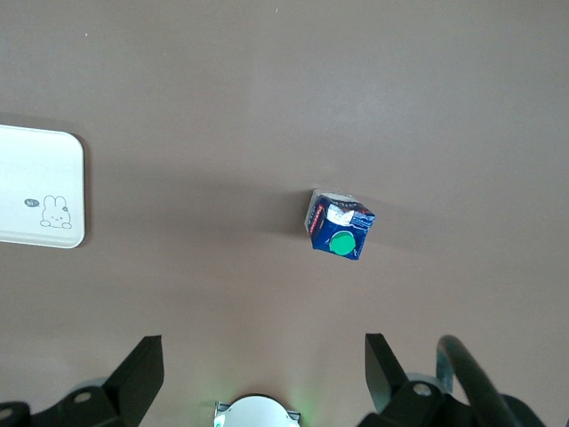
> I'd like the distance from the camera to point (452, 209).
~64.5 centimetres
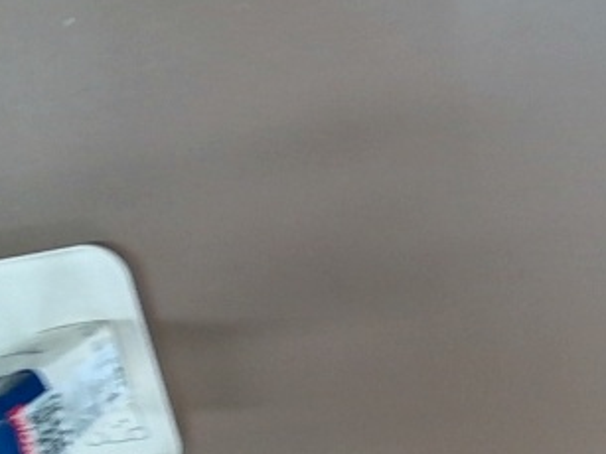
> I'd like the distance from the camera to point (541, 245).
~57.6 centimetres
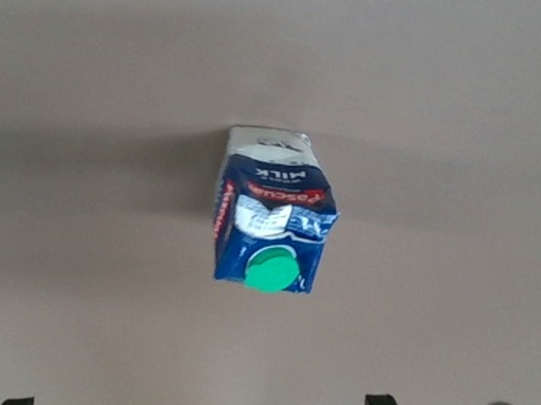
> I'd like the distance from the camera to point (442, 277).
~59.9 centimetres
